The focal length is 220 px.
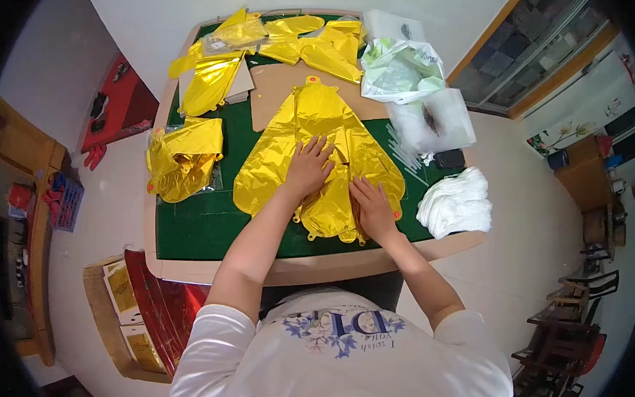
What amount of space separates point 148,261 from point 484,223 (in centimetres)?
90.4

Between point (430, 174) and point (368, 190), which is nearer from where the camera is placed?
point (368, 190)

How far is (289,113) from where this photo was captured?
52.4 centimetres

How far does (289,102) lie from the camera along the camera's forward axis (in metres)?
0.527

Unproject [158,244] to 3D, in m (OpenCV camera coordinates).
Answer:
(-0.388, 0.112, 0.432)

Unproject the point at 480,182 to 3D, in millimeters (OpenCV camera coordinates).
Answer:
(474, -46, 522)

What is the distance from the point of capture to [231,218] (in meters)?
0.471

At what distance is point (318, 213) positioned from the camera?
48.0 centimetres

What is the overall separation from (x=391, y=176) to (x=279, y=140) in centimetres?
28.3

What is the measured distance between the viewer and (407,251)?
407 millimetres

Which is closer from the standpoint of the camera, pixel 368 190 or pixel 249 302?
pixel 249 302

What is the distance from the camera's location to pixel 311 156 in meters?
0.469

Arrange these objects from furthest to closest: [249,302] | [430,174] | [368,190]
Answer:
[430,174]
[368,190]
[249,302]

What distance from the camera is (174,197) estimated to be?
440 mm

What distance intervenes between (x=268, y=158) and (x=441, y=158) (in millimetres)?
457

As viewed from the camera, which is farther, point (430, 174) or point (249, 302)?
point (430, 174)

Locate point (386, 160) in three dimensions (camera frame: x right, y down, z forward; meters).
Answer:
(0.171, -0.093, 0.531)

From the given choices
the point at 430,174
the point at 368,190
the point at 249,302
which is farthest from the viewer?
the point at 430,174

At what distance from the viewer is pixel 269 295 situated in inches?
20.41

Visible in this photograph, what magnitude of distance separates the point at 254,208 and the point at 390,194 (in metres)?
0.315

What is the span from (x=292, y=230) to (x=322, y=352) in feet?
0.913

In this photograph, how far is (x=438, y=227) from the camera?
455 millimetres

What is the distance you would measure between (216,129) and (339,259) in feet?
1.325
